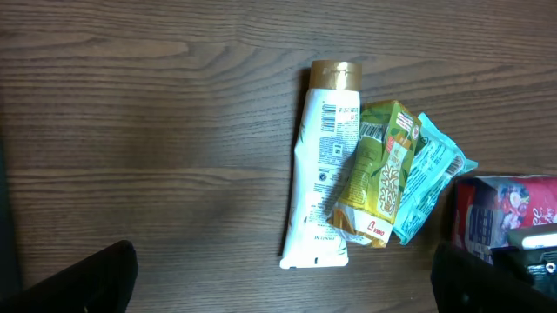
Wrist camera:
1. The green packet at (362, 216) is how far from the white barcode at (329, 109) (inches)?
3.9
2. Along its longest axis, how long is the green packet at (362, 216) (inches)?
5.2
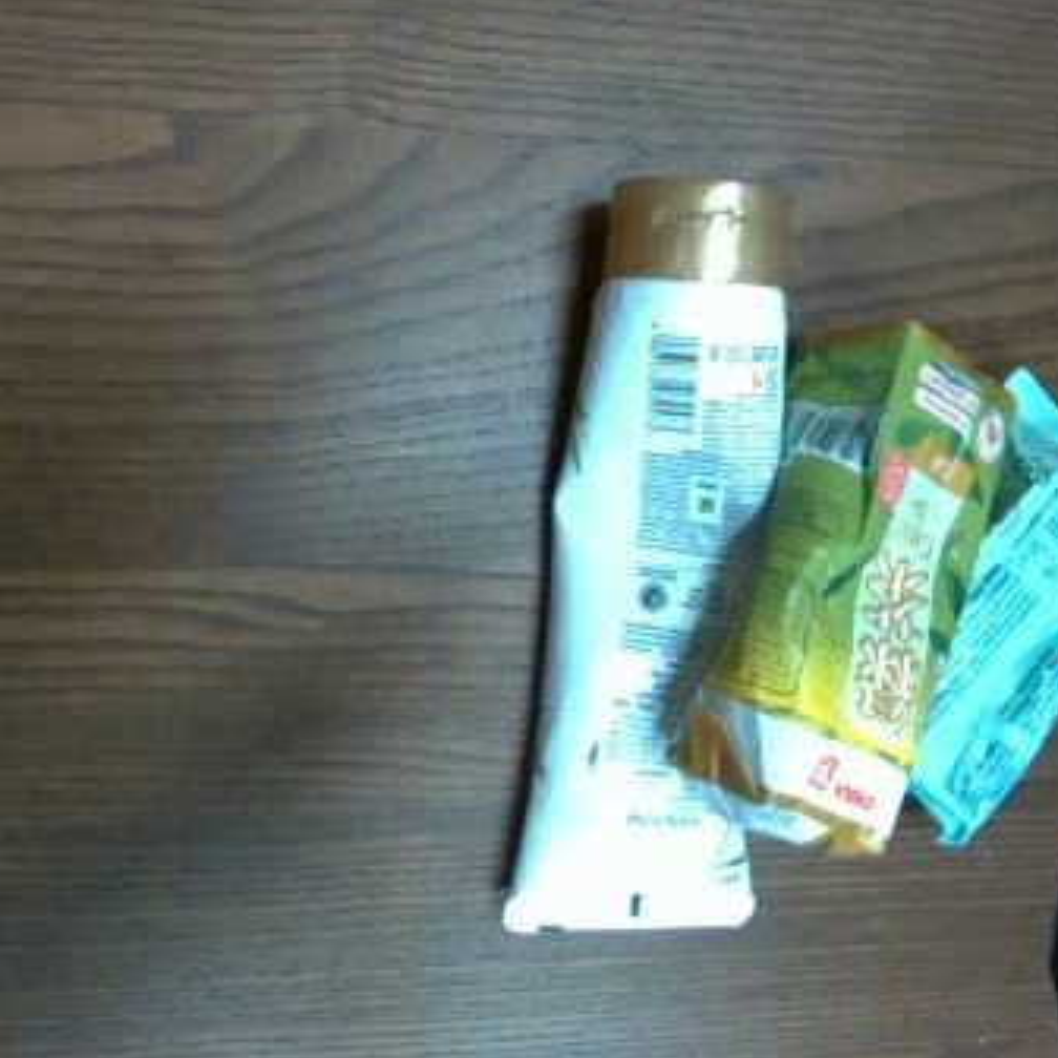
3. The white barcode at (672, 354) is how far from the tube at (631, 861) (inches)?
5.5
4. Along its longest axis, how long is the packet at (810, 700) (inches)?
5.2
